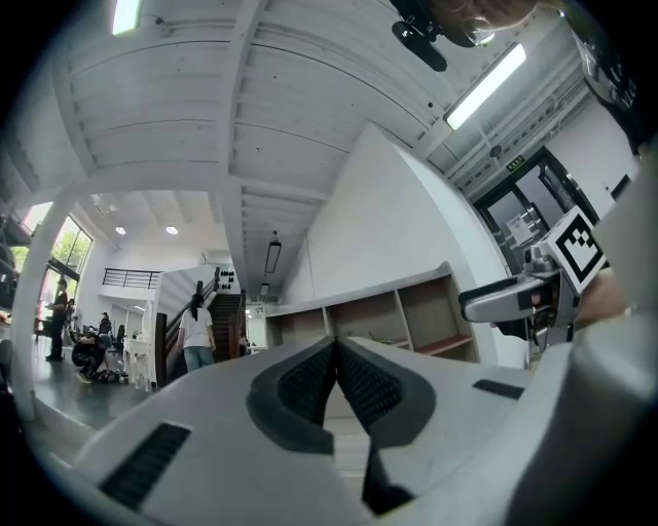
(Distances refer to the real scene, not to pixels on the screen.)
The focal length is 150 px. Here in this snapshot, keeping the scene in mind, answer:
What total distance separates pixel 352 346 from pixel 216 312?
5.31m

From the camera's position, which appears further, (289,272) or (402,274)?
(289,272)

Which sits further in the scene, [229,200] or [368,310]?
[229,200]

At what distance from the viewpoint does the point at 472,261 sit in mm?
617

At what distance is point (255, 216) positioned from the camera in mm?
2188

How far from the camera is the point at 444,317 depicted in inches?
22.57

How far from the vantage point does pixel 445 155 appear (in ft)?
5.24

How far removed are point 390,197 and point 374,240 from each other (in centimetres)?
34.0

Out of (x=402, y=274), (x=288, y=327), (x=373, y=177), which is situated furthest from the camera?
(x=373, y=177)

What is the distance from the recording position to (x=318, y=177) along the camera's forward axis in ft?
5.85

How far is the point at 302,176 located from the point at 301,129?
554mm

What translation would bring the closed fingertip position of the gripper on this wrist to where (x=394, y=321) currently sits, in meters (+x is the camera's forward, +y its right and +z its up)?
(0.548, 0.280, -0.224)

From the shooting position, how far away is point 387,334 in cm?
64.7

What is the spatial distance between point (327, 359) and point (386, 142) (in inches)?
57.58

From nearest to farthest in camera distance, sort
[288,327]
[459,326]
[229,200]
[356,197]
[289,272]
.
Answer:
[459,326] → [288,327] → [356,197] → [229,200] → [289,272]

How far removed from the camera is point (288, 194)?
6.456ft

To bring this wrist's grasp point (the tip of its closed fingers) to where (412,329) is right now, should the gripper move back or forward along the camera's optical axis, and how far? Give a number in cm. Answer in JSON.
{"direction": "forward", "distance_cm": 49.1}

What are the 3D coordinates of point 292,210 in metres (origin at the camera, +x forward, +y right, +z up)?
(2.239, -0.588, 0.767)

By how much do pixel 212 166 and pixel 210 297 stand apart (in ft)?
14.48

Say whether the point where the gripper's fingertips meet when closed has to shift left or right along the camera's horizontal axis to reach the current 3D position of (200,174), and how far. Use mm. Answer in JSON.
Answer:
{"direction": "left", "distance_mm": 1386}

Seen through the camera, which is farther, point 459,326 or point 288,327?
point 288,327

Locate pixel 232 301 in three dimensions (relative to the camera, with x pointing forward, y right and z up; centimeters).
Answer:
(428.7, -307.3, -127.4)

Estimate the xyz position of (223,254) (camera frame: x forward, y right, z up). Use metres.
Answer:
(4.056, -3.190, 0.194)

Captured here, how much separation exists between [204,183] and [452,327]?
229.2cm

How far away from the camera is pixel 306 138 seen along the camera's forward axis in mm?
1324

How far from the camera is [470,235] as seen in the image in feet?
2.77

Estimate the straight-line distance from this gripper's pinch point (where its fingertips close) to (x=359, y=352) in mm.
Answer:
28
